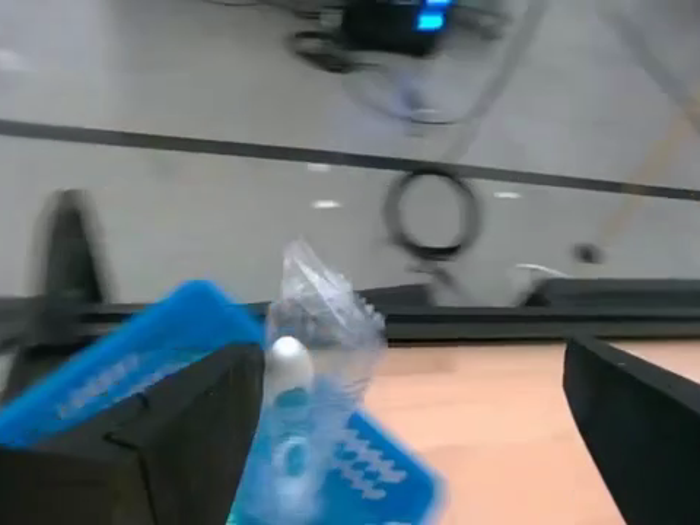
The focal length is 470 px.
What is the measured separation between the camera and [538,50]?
103.03 inches

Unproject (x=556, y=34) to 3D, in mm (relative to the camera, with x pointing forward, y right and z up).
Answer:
(2811, 1252, 1384)

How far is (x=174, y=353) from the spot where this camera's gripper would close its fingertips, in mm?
175

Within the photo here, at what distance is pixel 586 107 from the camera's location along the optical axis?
2.34m

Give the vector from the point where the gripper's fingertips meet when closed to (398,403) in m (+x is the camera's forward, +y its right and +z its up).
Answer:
(0.172, 0.015, -0.064)

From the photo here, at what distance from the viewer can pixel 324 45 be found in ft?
6.96

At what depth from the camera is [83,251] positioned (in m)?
0.27

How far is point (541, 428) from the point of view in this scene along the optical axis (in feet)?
0.95

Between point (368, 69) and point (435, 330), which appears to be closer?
point (435, 330)

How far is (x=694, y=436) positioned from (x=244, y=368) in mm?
75

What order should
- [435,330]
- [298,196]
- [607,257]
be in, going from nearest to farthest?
[435,330], [298,196], [607,257]

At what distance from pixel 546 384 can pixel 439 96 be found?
1972mm

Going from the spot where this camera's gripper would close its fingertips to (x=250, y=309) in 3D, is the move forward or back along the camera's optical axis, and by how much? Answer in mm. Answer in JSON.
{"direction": "forward", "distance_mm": 169}

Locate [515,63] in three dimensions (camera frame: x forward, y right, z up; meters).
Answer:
(2.451, 0.872, 1.047)

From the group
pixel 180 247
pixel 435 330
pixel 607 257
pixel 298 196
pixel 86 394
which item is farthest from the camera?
pixel 607 257

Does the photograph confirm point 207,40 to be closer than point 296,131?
No

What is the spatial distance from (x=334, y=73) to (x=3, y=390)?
1990 mm

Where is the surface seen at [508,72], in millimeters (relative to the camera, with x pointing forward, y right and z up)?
(2373, 806, 968)

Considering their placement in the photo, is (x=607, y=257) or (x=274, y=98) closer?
(x=607, y=257)

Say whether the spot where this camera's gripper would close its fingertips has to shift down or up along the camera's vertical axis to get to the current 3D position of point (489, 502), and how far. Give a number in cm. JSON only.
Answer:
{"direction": "down", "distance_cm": 11.3}

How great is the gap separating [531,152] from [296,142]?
1007mm

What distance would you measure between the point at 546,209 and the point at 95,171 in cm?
154.2

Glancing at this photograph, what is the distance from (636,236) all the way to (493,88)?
3.173ft

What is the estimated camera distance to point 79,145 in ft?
4.84

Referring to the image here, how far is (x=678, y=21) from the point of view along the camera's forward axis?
3427 millimetres

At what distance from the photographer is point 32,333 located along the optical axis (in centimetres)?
23.5

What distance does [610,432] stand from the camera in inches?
3.37
